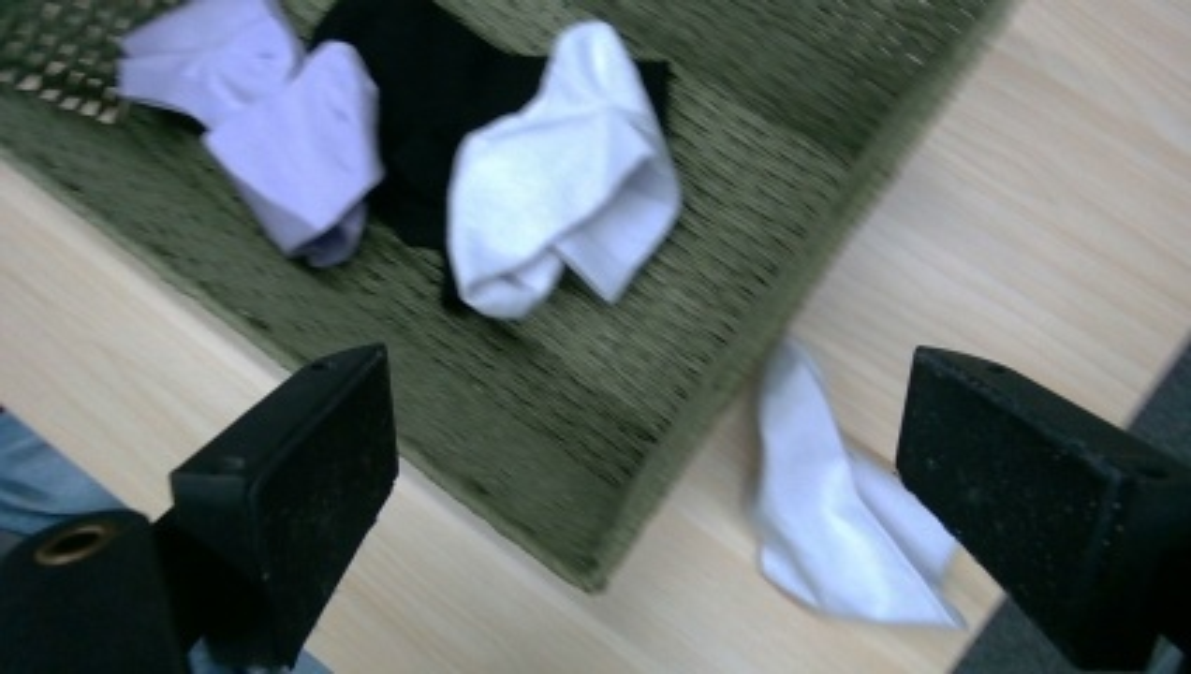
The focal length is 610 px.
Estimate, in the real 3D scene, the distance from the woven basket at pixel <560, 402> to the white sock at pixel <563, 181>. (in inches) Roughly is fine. ~5 in
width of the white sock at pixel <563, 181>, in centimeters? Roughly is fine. About 13 cm across.
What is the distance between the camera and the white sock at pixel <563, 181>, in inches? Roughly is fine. It's roughly 11 in from the lens.
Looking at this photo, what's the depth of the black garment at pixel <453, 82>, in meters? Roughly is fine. It's 0.32 m away.
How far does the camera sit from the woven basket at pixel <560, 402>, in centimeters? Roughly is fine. Maybe 33 cm.
